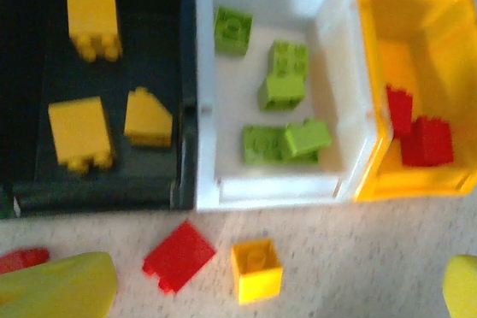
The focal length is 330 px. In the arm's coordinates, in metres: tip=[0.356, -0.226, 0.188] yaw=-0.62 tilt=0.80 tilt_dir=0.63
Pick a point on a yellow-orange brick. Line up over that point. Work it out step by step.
Yellow-orange brick: pixel (257, 269)
Where the gripper would land: (212, 254)
Offset right in the image ≈ 0.033 m
Offset up in the image ≈ -0.011 m
Image right, in the arm's axes = (cos(yaw), sin(yaw)) = (cos(-0.62), sin(-0.62)) = (0.814, -0.581)
Image up, in the arm's axes = (-sin(yaw), cos(yaw)) = (0.581, 0.814)
Move = offset right * image right + offset up * image up = 0.033 * (0.814, -0.581) + (-0.011) * (0.581, 0.814) = (0.020, -0.028) m
New position = tip + move = (0.356, -0.226) + (0.020, -0.028) = (0.376, -0.254) m
Distance to move = sqrt(0.020^2 + (-0.028)^2) = 0.034 m
Lined up before the move (within 0.02 m)? 0.034 >= 0.02, so no
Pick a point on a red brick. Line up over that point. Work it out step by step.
Red brick: pixel (178, 256)
Where the gripper would land: (212, 254)
Offset right in the image ≈ -0.023 m
Offset up in the image ≈ -0.003 m
Image right, in the arm's axes = (cos(yaw), sin(yaw)) = (cos(-0.62), sin(-0.62)) = (0.814, -0.581)
Image up, in the arm's axes = (-sin(yaw), cos(yaw)) = (0.581, 0.814)
Move = offset right * image right + offset up * image up = -0.023 * (0.814, -0.581) + (-0.003) * (0.581, 0.814) = (-0.020, 0.011) m
New position = tip + move = (0.356, -0.226) + (-0.020, 0.011) = (0.336, -0.215) m
Distance to move = sqrt((-0.020)^2 + 0.011^2) = 0.023 m
Lined up before the move (within 0.02 m)? 0.023 >= 0.02, so no
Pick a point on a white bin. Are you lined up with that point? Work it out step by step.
White bin: pixel (335, 38)
Where the gripper would land: (212, 254)
Offset right in the image ≈ 0.084 m
Offset up in the image ≈ 0.166 m
Image right, in the arm's axes = (cos(yaw), sin(yaw)) = (cos(-0.62), sin(-0.62)) = (0.814, -0.581)
Image up, in the arm's axes = (-sin(yaw), cos(yaw)) = (0.581, 0.814)
Move = offset right * image right + offset up * image up = 0.084 * (0.814, -0.581) + 0.166 * (0.581, 0.814) = (0.165, 0.086) m
New position = tip + move = (0.356, -0.226) + (0.165, 0.086) = (0.521, -0.140) m
Distance to move = sqrt(0.165^2 + 0.086^2) = 0.186 m
Lined up (within 0.02 m)? 0.186 >= 0.02, so no
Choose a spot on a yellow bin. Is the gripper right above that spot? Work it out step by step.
Yellow bin: pixel (448, 38)
Where the gripper would land: (212, 254)
Offset right in the image ≈ 0.203 m
Offset up in the image ≈ 0.192 m
Image right, in the arm's axes = (cos(yaw), sin(yaw)) = (cos(-0.62), sin(-0.62)) = (0.814, -0.581)
Image up, in the arm's axes = (-sin(yaw), cos(yaw)) = (0.581, 0.814)
Move = offset right * image right + offset up * image up = 0.203 * (0.814, -0.581) + 0.192 * (0.581, 0.814) = (0.277, 0.038) m
New position = tip + move = (0.356, -0.226) + (0.277, 0.038) = (0.633, -0.188) m
Distance to move = sqrt(0.277^2 + 0.038^2) = 0.280 m
Lined up (within 0.02 m)? 0.280 >= 0.02, so no
